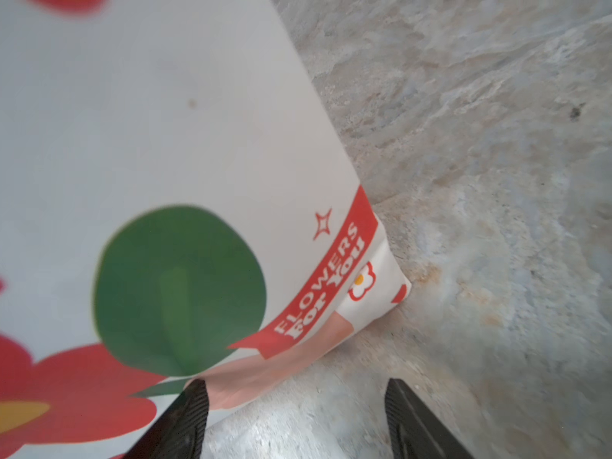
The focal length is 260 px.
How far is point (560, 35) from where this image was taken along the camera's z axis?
0.574 feet

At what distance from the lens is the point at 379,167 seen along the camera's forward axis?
193mm

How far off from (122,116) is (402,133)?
0.190m

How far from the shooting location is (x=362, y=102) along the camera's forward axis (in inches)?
8.98

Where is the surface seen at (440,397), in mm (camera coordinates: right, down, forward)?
(64, 75, 121)

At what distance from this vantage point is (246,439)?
0.493ft

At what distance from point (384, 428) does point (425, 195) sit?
12.5cm

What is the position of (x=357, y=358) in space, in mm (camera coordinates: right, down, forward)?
(29, 69, 144)

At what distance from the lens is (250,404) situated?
15.8 cm

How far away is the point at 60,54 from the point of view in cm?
3.8

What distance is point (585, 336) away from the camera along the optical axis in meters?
0.111

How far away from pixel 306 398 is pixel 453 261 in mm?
111

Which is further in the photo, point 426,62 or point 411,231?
point 426,62

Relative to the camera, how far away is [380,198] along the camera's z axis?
182mm

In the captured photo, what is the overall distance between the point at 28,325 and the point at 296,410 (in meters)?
0.136

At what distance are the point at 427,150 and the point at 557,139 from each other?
0.206ft

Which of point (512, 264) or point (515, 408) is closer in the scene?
point (515, 408)

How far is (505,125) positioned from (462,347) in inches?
4.98

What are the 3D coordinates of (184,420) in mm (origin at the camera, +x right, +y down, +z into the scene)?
(-34, 50, 68)

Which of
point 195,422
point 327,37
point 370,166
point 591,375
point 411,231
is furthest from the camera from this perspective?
point 327,37

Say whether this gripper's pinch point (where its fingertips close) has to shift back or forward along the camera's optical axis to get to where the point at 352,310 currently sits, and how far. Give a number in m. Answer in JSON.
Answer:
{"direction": "forward", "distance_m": 0.027}

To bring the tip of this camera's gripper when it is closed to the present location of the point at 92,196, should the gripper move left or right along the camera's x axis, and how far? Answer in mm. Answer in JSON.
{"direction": "left", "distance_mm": 32}

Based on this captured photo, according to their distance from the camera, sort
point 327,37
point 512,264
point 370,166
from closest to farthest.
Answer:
point 512,264 → point 370,166 → point 327,37

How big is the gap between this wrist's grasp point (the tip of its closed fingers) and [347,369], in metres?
0.063

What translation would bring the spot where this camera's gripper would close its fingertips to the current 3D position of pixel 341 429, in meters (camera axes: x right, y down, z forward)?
(0.024, 0.044, 0.041)

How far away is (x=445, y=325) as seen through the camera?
0.133 meters

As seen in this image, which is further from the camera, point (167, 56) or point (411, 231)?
point (411, 231)
